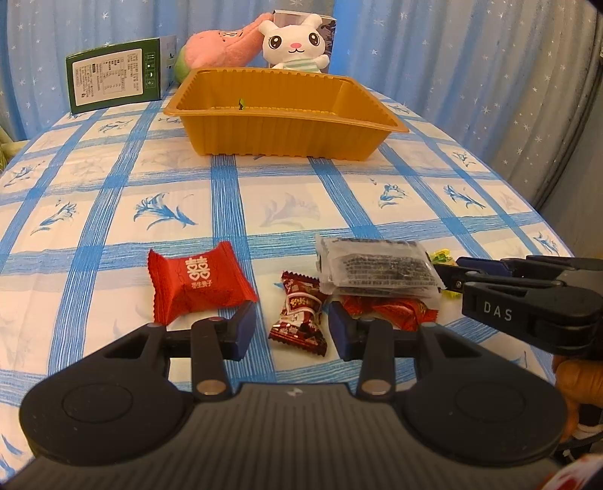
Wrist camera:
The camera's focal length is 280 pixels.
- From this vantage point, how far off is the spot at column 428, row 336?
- about 8.1 centimetres
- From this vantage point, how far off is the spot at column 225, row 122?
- about 27.1 centimetres
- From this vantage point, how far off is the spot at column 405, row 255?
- about 17.7 centimetres
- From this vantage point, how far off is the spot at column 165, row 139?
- about 33.4 centimetres
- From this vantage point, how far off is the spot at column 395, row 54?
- about 69.5 centimetres
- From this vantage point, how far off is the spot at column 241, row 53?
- about 51.2 centimetres
